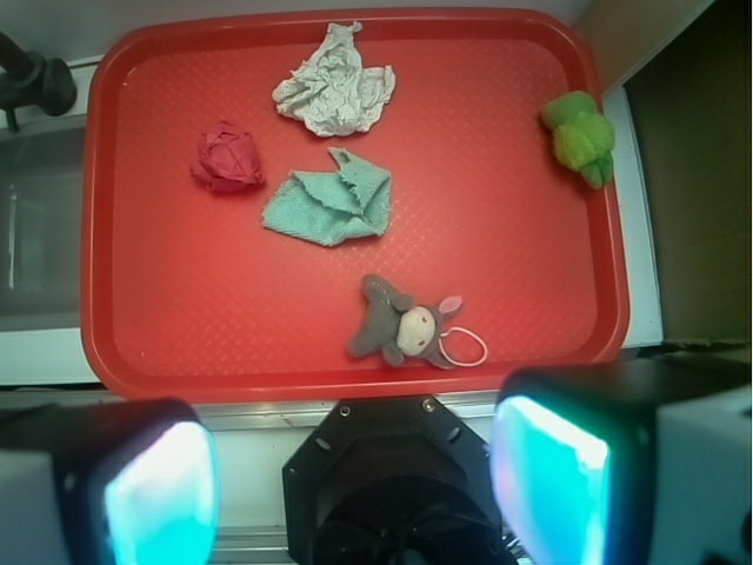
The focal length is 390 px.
> What's the depth of the white paper wad in this frame (millimeters)? Roughly is fine.
266mm
> What's the depth of the red paper in this frame (millimeters)? Roughly is fine.
249mm
> What's the depth of the teal cloth in this frame (millimeters)? Roughly is fine.
260mm
> What's the depth of the green plush toy in this frame (millimeters)? Roughly is fine.
263mm
> What's the depth of the bright red tray in this frame (millimeters)? Roughly is fine.
279mm
> What's the depth of the grey plush animal in this frame (millimeters)? Roughly is fine.
245mm
> How wide does the red paper measure (millimeters)? Roughly is fine.
46mm
